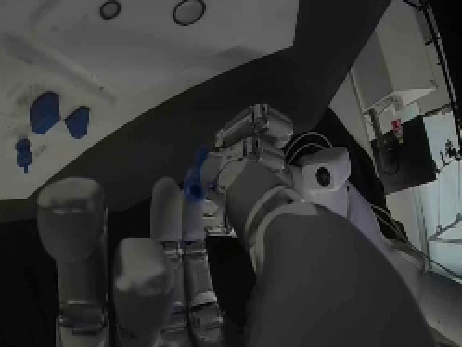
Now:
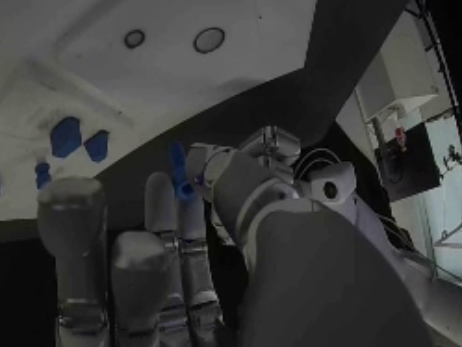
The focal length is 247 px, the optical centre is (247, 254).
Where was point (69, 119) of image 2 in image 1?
[48, 94]
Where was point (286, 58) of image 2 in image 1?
[273, 34]
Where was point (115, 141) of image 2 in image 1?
[96, 118]
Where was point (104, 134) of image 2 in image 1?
[85, 110]
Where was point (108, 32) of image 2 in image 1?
[83, 3]
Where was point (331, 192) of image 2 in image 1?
[324, 178]
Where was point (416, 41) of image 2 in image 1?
[416, 34]
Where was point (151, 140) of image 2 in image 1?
[135, 118]
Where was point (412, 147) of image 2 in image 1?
[409, 140]
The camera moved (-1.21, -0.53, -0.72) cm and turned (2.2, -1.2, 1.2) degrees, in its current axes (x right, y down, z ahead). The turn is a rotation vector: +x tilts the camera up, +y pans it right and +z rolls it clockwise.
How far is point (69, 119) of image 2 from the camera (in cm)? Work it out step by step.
In image 1: (48, 94)
Lens distortion: too large to triangulate
Depth ≈ 14.2 cm
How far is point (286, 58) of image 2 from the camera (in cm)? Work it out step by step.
In image 1: (273, 34)
Lens distortion: too large to triangulate
Depth ≈ 20.3 cm
